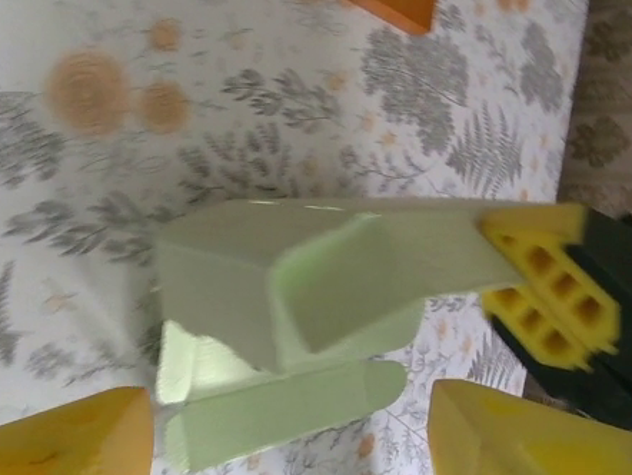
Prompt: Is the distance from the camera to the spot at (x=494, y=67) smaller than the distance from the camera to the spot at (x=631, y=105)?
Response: Yes

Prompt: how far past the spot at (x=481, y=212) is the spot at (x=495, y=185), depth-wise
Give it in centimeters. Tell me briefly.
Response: Roughly 35 centimetres.

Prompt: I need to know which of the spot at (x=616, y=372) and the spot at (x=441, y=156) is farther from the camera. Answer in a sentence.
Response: The spot at (x=441, y=156) is more distant.

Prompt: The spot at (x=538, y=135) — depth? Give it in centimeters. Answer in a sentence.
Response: The depth is 65 centimetres.

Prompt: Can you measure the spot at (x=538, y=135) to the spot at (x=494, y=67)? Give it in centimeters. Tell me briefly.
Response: Close to 13 centimetres.

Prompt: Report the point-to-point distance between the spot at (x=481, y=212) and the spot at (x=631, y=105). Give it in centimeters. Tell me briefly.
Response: Somewhere around 61 centimetres.

